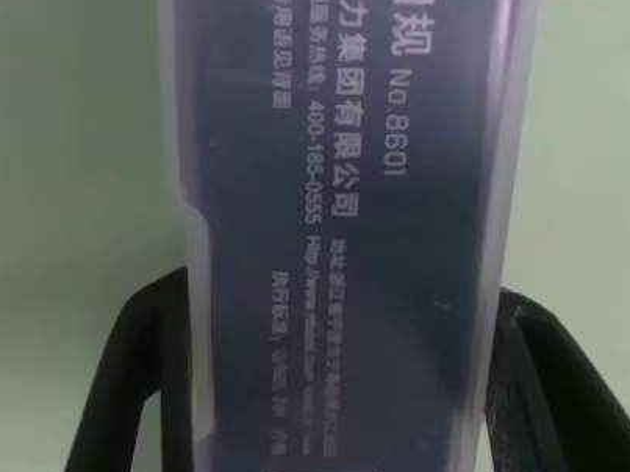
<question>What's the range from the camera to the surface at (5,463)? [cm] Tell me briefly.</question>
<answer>Approximately 15.8 centimeters.</answer>
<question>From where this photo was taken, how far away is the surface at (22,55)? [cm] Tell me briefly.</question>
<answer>Estimated at 13.3 centimeters.</answer>
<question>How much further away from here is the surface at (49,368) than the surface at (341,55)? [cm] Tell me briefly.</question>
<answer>Roughly 2.8 centimeters.</answer>
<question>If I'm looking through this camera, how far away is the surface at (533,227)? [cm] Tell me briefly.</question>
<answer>Roughly 14.4 centimeters.</answer>
